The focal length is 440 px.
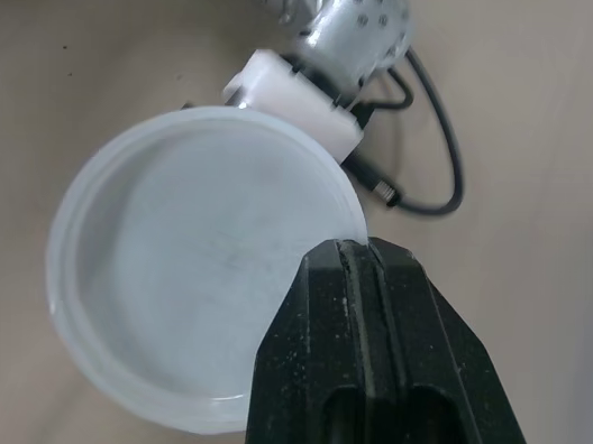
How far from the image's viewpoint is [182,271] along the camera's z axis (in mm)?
106

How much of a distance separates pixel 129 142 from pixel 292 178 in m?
0.036

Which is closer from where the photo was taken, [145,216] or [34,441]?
[145,216]

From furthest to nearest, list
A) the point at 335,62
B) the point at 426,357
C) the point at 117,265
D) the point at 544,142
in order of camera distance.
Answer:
the point at 544,142, the point at 335,62, the point at 117,265, the point at 426,357

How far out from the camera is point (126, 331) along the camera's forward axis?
98 millimetres

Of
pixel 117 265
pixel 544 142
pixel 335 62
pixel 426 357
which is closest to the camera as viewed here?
pixel 426 357

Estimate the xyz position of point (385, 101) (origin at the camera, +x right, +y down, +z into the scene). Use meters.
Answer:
(0.063, -0.085, 0.303)

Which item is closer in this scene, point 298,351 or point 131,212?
point 298,351

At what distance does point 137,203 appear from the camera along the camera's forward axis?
0.100 m

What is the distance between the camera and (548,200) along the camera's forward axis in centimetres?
34.4

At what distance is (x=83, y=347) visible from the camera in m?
0.090

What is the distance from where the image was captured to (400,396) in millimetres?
57

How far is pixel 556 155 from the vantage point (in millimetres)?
353

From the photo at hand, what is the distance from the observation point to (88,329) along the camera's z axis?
9.2 centimetres

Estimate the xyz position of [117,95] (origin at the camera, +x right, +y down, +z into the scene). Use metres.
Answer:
(-0.101, -0.071, 0.249)

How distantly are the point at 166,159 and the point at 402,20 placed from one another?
0.168m

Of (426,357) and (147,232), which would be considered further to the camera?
(147,232)

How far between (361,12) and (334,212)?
144 millimetres

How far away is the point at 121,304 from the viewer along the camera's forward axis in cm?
9.9

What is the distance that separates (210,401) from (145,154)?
0.187 feet

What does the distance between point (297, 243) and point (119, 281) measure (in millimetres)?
41

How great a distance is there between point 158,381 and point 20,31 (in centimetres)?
23.0

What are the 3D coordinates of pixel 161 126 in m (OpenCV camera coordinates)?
(-0.029, -0.020, 0.094)
